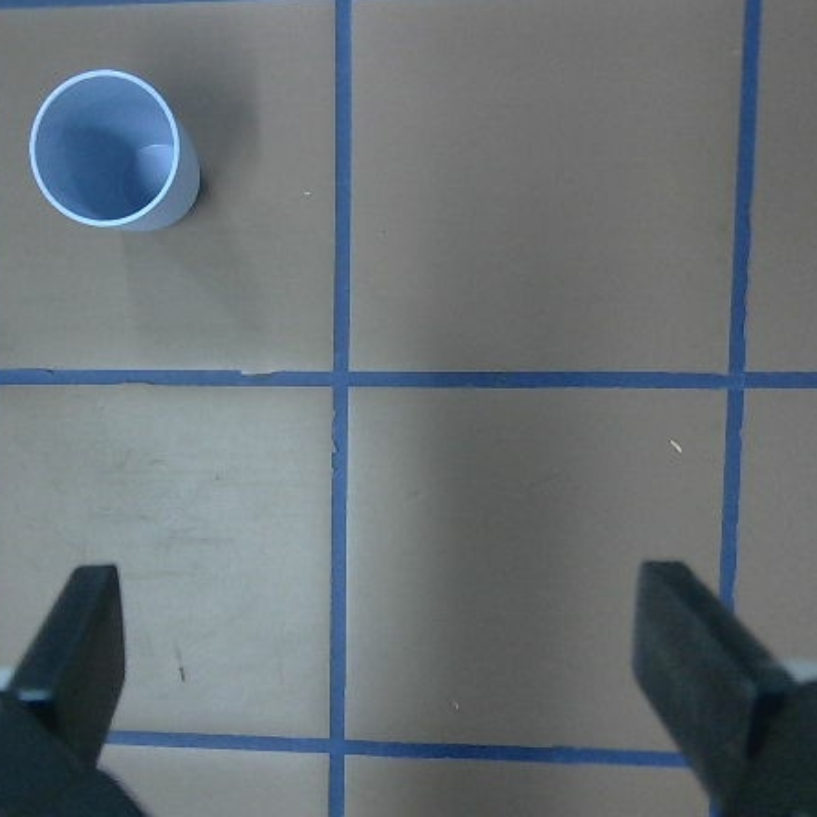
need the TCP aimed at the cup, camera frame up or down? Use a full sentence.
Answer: As shown by the wrist cam, the gripper reaches the cup in aim by moving up.
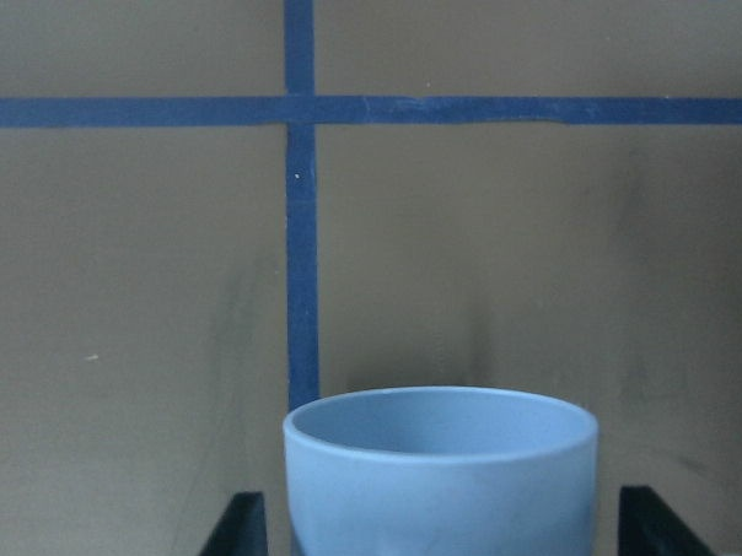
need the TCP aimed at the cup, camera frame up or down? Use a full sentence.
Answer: As shown by the wrist cam, the gripper reaches the cup in aim by moving up.
